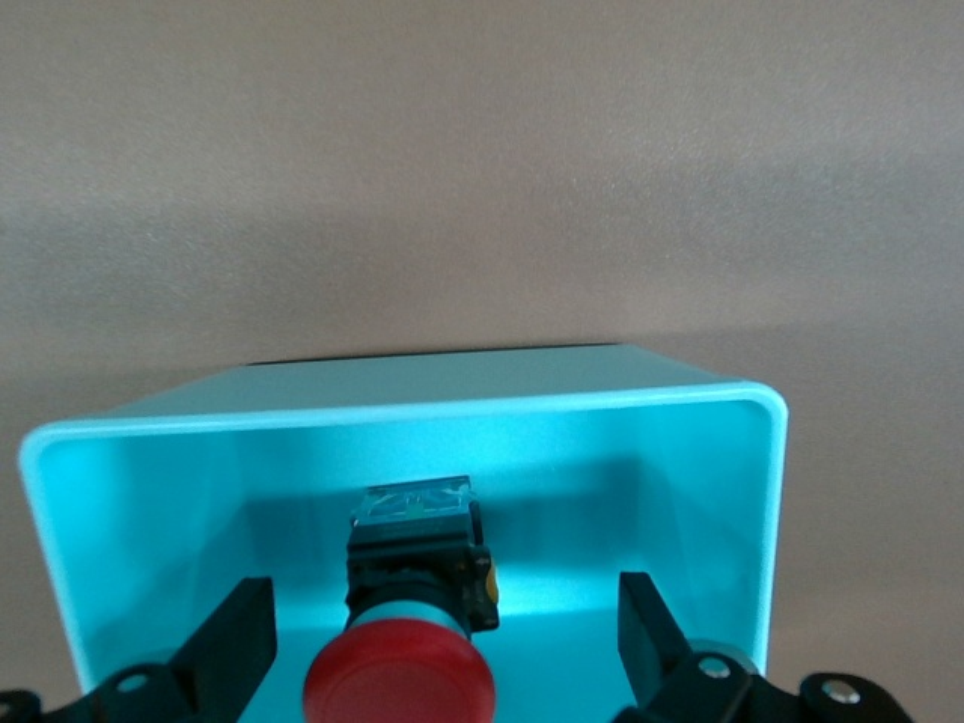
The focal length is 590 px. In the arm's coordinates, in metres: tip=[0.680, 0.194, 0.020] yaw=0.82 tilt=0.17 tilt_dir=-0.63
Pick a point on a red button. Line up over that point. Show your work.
Red button: at (401, 686)
Spot straight below the gripper: (453, 533)
Gap right in the picture ≈ -0.006 m
Gap up in the picture ≈ 0.017 m (as if seen from straight overhead; perspective puts the point's pixel below the landing spot)
Picture right, in the arm's axes = (cos(yaw), sin(yaw)) = (cos(0.82), sin(0.82)) = (0.682, 0.731)
Picture up, in the arm's axes = (-sin(yaw), cos(yaw)) = (-0.731, 0.682)
Move = gap right · picture right + gap up · picture up = -0.006 · (0.682, 0.731) + 0.017 · (-0.731, 0.682) = (-0.017, 0.007) m
Goal = tip + move = (0.680, 0.194) + (-0.017, 0.007) = (0.663, 0.201) m
Distance to move = √((-0.017)² + 0.007²) = 0.018 m
Lined up already (within 0.02 m)? 0.018 < 0.02, so yes
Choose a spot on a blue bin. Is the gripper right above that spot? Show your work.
Blue bin: at (723, 452)
Spot straight below the gripper: (453, 533)
Gap right in the picture ≈ 0.063 m
Gap up in the picture ≈ 0.049 m
Picture right, in the arm's axes = (cos(yaw), sin(yaw)) = (cos(0.82), sin(0.82)) = (0.682, 0.731)
Picture up, in the arm's axes = (-sin(yaw), cos(yaw)) = (-0.731, 0.682)
Move = gap right · picture right + gap up · picture up = 0.063 · (0.682, 0.731) + 0.049 · (-0.731, 0.682) = (0.007, 0.079) m
Goal = tip + move = (0.680, 0.194) + (0.007, 0.079) = (0.687, 0.273) m
Distance to move = √(0.007² + 0.079²) = 0.079 m
Lined up (within 0.02 m)? 0.079 ≥ 0.02, so no
